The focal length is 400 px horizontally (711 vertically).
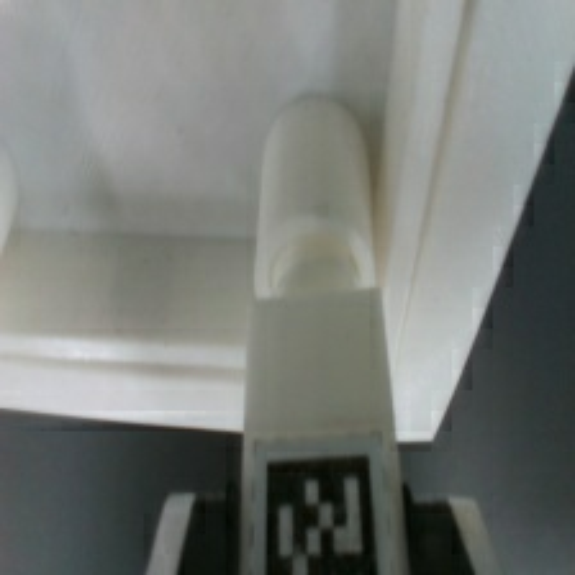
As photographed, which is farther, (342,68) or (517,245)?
(517,245)

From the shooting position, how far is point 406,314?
11.8cm

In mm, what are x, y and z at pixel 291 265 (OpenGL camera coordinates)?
(0, 2, -94)

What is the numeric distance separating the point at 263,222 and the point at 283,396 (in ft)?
0.14

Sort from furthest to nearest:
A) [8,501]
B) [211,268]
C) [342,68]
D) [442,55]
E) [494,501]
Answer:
[8,501]
[494,501]
[211,268]
[342,68]
[442,55]

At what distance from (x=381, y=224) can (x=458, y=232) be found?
0.065 feet

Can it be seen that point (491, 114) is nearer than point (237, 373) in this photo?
Yes

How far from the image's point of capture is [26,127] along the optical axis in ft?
0.40

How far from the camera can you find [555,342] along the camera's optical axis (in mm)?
166

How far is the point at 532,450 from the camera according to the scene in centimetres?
20.9

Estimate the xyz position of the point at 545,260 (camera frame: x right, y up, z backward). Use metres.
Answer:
(0.090, 0.004, -0.144)

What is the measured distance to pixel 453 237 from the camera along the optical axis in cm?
10.2

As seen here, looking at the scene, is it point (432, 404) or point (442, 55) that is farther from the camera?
point (432, 404)

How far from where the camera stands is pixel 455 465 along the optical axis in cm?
22.1

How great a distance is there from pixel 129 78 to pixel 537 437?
0.670 feet

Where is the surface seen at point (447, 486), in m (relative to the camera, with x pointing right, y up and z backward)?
(0.090, -0.066, -0.234)

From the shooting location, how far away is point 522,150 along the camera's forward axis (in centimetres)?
8.9

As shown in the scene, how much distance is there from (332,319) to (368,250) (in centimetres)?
3.0

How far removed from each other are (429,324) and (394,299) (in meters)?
0.01

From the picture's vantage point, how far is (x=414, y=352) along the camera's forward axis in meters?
0.13

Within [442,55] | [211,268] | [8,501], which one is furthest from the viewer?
[8,501]

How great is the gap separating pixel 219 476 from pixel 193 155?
0.473 feet

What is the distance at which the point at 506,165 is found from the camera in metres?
0.09
